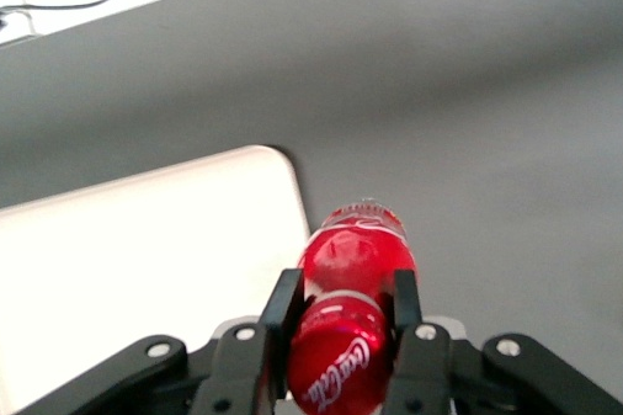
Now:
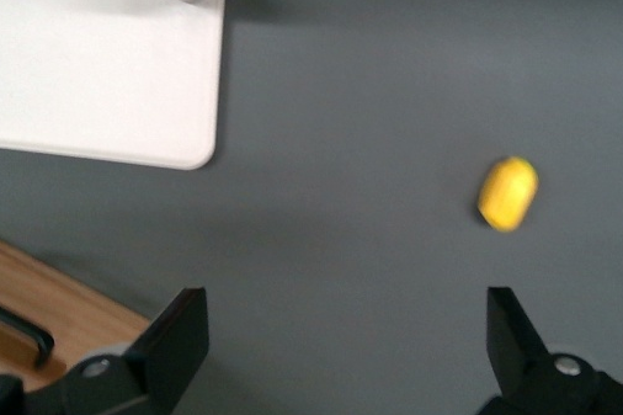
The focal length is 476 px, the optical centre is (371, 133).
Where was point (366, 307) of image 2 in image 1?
out of view
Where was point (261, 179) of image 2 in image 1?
hidden
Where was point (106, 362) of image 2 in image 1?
on the gripper
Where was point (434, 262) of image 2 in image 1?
[617, 400]
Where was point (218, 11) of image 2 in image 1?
[297, 217]
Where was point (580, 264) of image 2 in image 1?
out of view
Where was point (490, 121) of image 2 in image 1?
[615, 224]
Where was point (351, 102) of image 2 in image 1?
[463, 259]
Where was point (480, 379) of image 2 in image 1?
out of view
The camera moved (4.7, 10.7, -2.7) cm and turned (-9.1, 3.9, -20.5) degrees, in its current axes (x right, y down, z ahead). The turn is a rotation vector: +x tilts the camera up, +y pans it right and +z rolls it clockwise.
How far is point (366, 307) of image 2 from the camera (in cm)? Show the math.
Same point in image 1: out of view, so can't triangulate
Depth ≈ 58.1 cm
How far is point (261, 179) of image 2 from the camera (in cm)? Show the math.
Same point in image 1: hidden, so can't triangulate
Depth ≈ 55.5 cm
